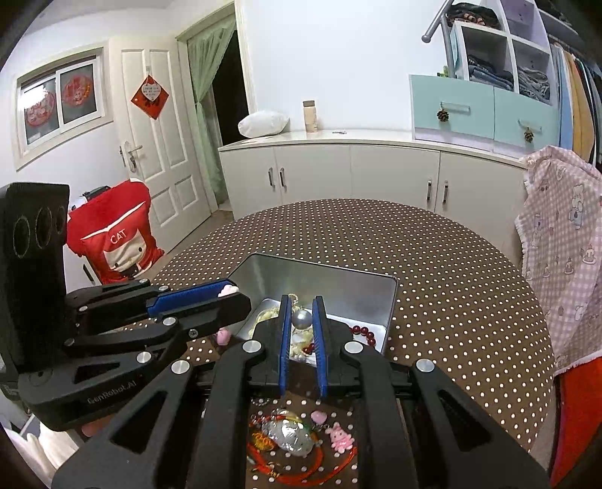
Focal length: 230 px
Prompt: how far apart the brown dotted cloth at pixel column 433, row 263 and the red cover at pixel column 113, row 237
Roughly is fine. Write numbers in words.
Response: one thousand fifty-two millimetres

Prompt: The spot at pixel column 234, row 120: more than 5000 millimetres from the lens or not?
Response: no

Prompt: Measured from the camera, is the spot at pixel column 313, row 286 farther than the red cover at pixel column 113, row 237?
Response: no

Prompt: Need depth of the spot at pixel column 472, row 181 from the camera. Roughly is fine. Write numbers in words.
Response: six hundred ninety-six millimetres

